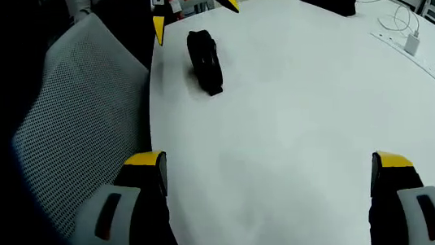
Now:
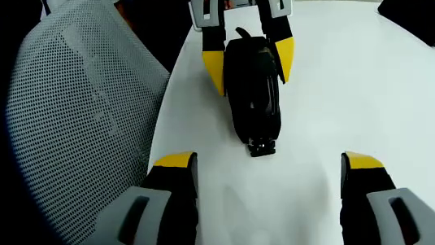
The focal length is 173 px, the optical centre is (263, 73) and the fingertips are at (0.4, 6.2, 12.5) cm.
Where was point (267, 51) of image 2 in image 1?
[206, 32]
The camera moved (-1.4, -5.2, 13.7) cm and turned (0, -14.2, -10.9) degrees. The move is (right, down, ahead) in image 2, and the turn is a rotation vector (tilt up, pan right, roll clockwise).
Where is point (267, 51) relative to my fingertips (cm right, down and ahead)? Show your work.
In image 1: (206, 32)
Lens distortion: too large to triangulate
Depth ≈ 14.1 cm
Right of the camera = (x − centre x) × depth / focal length = (267 − 263) × 14.1 / 173 = 0.3 cm
Down from the camera = (y − centre y) × depth / focal length = (51 − 73) × 14.1 / 173 = -1.8 cm
From the fingertips = (right, down, depth) − fingertips = (0.3, -1.8, 14.1) − (0.4, 6.2, 12.5) = (-0.1, -8.0, 1.6) cm
Is that point where the fingertips would close? no
